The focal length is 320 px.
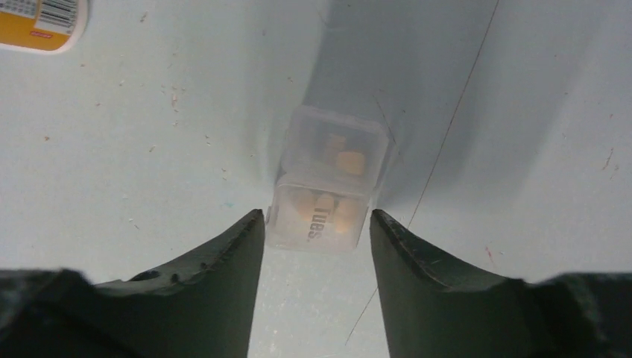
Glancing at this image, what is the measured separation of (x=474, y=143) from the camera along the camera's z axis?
141mm

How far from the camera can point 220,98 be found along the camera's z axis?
0.153 m

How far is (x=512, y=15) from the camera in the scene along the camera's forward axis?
0.128 m

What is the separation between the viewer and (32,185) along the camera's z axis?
0.181 meters

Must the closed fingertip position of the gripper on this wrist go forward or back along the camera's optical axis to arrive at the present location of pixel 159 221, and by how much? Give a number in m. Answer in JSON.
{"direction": "forward", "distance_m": 0.025}

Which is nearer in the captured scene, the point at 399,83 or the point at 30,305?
the point at 30,305

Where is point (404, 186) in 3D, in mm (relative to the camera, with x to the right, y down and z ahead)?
(40, 3, 151)

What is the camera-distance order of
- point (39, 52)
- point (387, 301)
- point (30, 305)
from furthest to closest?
point (39, 52)
point (387, 301)
point (30, 305)

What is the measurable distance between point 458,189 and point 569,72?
6.4cm

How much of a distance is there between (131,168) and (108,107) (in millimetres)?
33

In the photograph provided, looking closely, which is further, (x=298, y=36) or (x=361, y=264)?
(x=361, y=264)

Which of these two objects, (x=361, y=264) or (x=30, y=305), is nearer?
(x=30, y=305)

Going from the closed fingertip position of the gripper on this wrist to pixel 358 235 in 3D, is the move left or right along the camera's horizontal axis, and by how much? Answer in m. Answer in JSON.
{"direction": "right", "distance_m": 0.020}

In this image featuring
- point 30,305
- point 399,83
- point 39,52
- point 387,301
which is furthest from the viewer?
point 39,52

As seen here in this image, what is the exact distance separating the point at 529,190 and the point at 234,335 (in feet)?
0.445

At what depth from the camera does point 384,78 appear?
0.141 m

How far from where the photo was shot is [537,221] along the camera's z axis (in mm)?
145

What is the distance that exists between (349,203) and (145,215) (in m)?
0.113

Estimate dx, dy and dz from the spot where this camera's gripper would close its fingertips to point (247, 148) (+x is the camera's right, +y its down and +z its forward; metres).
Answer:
(-0.035, -0.033, 0.008)

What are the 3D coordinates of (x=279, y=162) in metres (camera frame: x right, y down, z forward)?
(-0.019, -0.009, 0.157)

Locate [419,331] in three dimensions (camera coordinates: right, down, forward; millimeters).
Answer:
(25, 37, 79)

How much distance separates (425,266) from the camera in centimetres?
8.2

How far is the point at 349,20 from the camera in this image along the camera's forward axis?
0.137 metres

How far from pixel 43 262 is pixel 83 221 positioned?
0.044m

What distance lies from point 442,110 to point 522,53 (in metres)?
0.038

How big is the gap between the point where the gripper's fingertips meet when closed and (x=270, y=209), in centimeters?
2.3

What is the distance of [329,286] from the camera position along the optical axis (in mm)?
169
